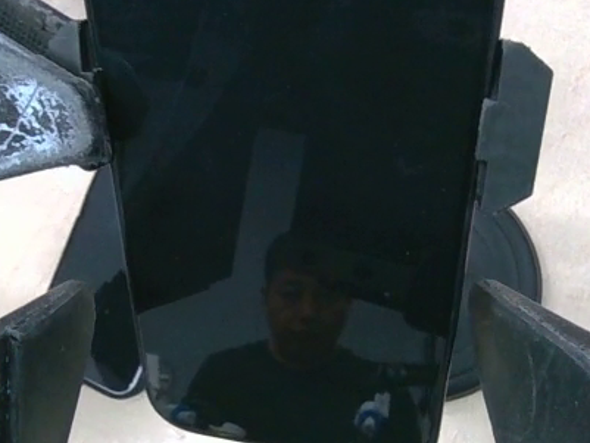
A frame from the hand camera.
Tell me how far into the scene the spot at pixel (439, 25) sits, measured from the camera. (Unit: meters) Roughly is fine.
about 0.10 m
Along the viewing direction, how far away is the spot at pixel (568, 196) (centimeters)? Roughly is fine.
about 31 cm
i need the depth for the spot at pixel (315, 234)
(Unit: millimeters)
about 120 mm
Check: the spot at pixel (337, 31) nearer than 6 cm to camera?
no
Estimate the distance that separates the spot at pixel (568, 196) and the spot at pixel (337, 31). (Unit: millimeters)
about 236 mm
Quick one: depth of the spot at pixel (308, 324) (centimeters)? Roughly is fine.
about 13 cm
